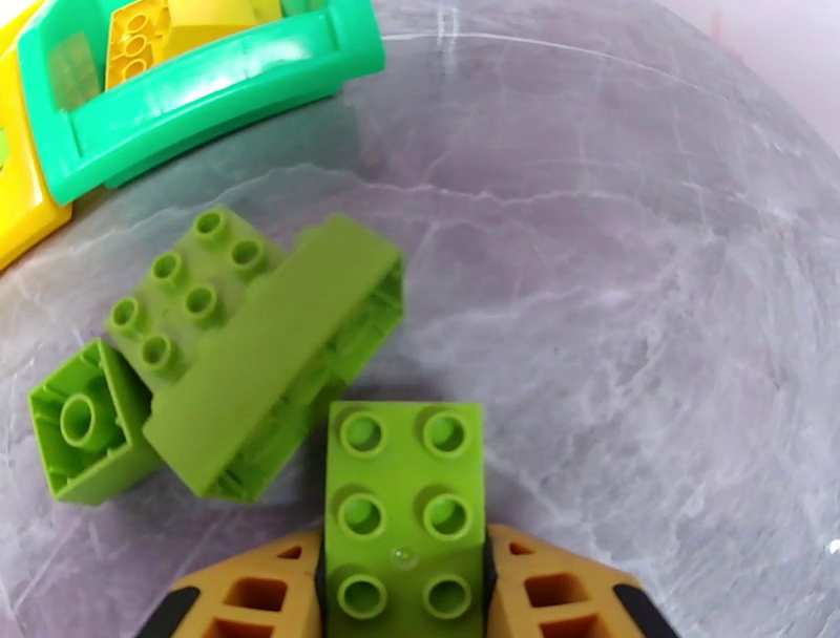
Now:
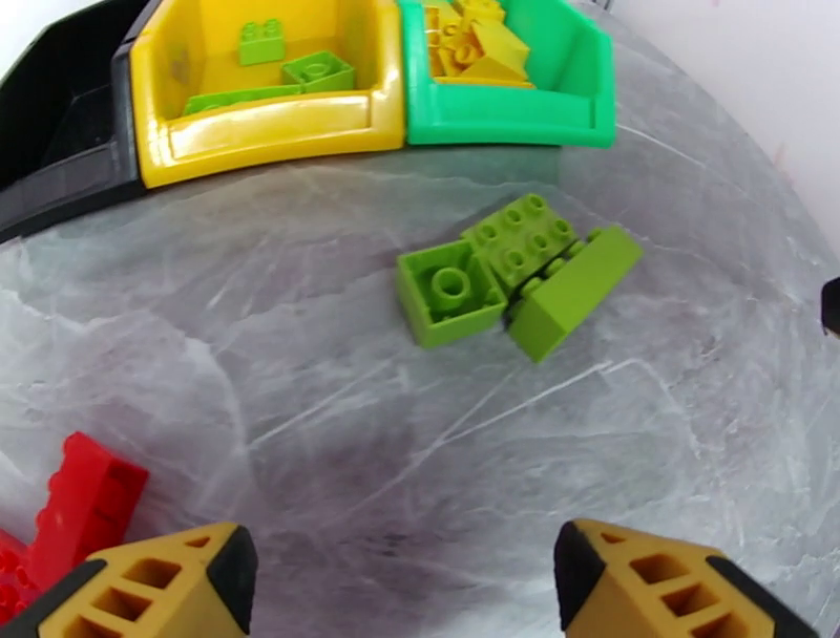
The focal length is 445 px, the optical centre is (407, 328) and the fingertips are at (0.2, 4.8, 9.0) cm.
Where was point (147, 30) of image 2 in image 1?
out of view
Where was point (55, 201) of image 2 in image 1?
out of view
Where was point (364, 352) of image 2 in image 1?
[59, 508]
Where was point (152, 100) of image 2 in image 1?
out of view
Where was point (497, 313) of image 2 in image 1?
[129, 457]
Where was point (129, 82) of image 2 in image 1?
out of view
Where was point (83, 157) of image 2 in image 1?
out of view
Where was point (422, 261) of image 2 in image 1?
[48, 393]
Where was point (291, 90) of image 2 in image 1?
out of view
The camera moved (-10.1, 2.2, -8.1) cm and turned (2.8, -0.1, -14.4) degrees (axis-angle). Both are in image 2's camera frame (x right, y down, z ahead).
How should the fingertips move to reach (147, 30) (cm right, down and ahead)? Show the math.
In image 1: out of view, so can't triangulate
Depth ≈ 14.0 cm
Right of the camera ≈ -12.3 cm
Down from the camera ≈ -14.1 cm
Offset = (right, down, depth) - fingertips = (-12.3, -14.1, 14.0) - (0.2, 4.8, 9.0) = (-12.5, -18.9, 5.0) cm
If I closed now, would that point be between the fingertips? no
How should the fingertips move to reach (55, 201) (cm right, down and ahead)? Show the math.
In image 1: out of view, so can't triangulate
Depth ≈ 15.0 cm
Right of the camera ≈ -16.9 cm
Down from the camera ≈ -6.1 cm
Offset = (right, down, depth) - fingertips = (-16.9, -6.1, 15.0) - (0.2, 4.8, 9.0) = (-17.1, -10.9, 6.0) cm
If I closed now, would that point be between the fingertips? no
